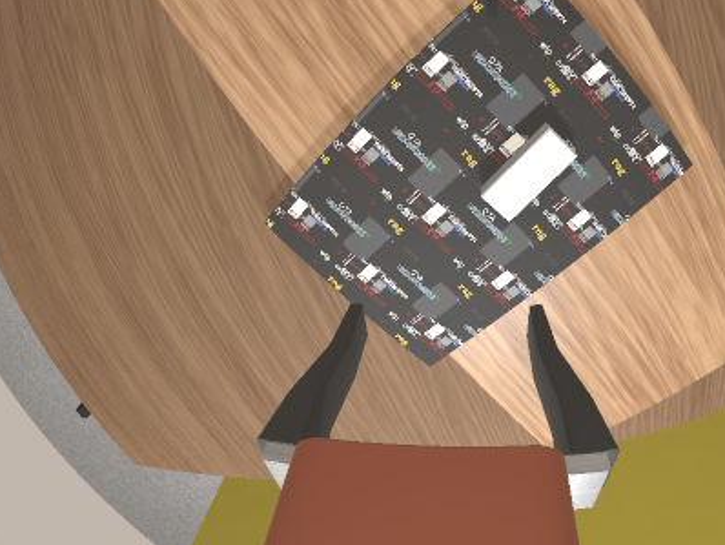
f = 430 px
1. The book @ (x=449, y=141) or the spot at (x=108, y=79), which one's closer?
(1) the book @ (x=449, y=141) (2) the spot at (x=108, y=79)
(1) the book @ (x=449, y=141)
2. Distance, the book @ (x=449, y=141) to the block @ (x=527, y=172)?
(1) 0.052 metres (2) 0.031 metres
(1) 0.052 metres
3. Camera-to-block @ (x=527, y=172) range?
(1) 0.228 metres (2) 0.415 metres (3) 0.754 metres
(1) 0.228 metres
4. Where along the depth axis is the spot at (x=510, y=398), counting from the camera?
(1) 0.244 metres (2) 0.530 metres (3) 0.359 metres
(3) 0.359 metres
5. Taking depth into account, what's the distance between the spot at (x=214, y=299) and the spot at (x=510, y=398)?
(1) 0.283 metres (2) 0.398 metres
(1) 0.283 metres
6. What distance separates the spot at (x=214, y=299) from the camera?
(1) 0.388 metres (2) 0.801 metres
(1) 0.388 metres
